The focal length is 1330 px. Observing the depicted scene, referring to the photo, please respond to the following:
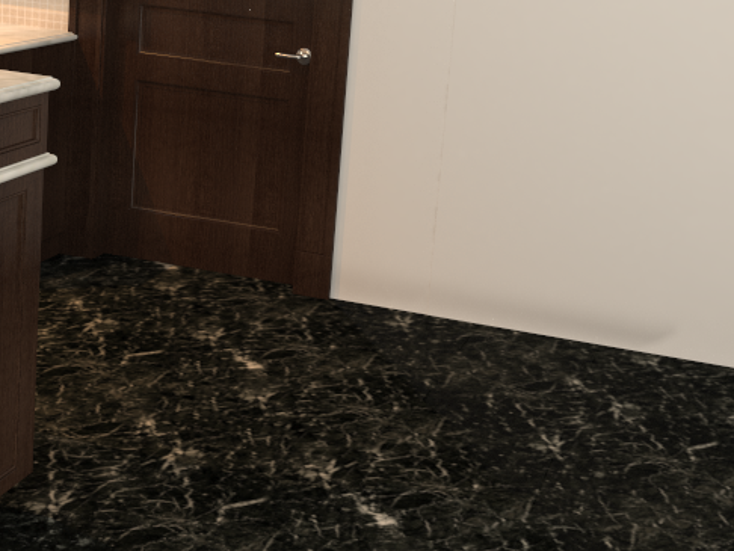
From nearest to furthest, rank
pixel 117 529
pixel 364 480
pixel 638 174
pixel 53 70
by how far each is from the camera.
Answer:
pixel 117 529, pixel 364 480, pixel 638 174, pixel 53 70

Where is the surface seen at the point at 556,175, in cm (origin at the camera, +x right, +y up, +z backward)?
(69, 36, -481)

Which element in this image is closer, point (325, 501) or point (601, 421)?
point (325, 501)

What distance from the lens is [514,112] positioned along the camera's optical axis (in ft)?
15.7

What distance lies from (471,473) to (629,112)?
1.54m

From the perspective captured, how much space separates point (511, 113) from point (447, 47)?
336 millimetres

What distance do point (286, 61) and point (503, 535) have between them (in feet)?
7.51

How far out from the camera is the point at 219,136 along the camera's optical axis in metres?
5.28

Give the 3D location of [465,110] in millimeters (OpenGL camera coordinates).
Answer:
(363, 602, -4851)

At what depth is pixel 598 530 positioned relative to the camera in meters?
3.56

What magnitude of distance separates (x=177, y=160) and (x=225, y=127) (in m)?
0.26

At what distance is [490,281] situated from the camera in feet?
16.4

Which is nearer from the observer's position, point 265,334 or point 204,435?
point 204,435

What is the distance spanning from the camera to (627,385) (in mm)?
4561

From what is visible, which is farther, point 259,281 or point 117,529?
point 259,281

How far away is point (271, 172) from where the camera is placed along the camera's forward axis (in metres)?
5.25

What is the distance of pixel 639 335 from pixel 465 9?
134cm

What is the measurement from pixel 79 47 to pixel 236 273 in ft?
3.59

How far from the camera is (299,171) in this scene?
5.20 m

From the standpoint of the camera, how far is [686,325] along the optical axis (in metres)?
4.82

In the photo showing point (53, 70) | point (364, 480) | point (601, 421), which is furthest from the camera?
point (53, 70)

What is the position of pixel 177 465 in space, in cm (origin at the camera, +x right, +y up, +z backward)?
(-51, -51, -374)

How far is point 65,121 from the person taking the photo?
531 centimetres
